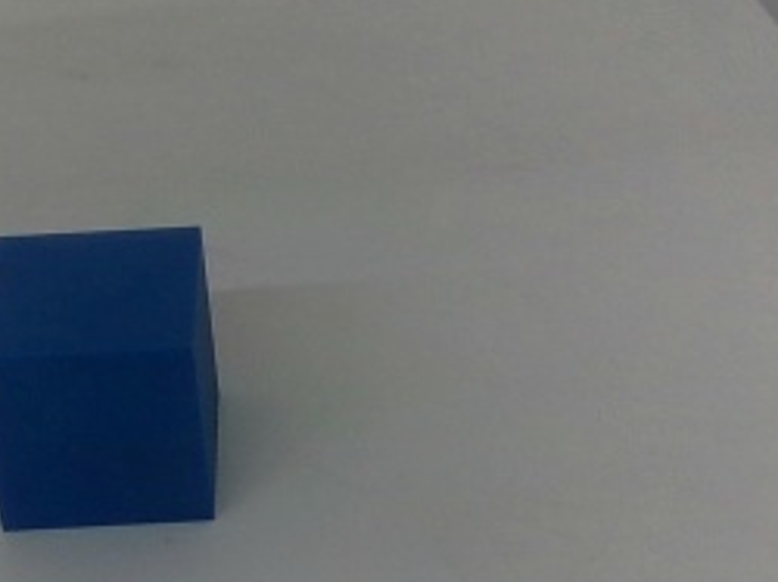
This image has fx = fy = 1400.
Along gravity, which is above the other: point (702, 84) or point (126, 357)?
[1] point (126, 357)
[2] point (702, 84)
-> 1
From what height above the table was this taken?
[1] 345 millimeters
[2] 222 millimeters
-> 2
